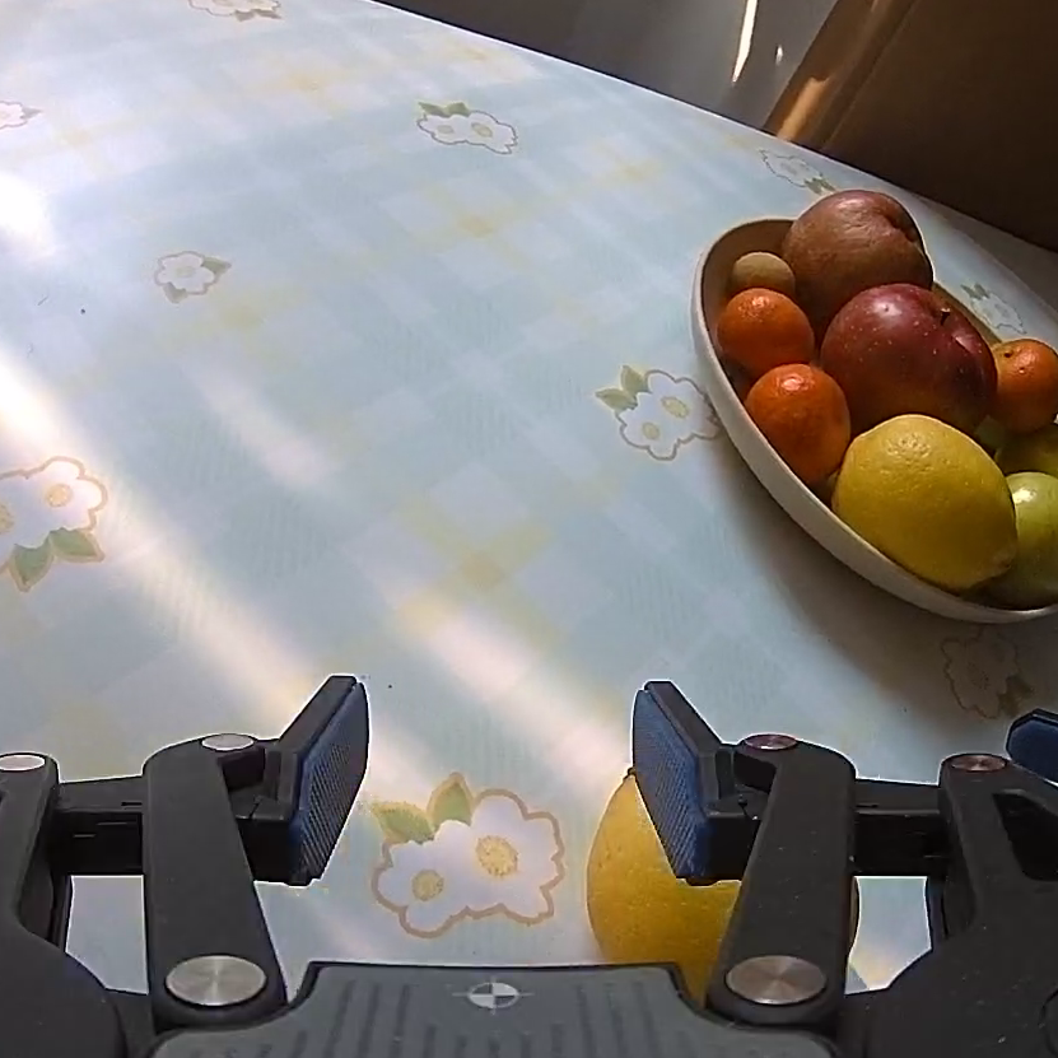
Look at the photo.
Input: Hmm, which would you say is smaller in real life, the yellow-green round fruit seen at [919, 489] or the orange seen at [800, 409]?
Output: The orange.
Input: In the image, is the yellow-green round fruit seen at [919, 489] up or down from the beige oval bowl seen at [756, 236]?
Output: Down.
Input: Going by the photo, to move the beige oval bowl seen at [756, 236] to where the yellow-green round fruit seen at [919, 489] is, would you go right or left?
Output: Right.
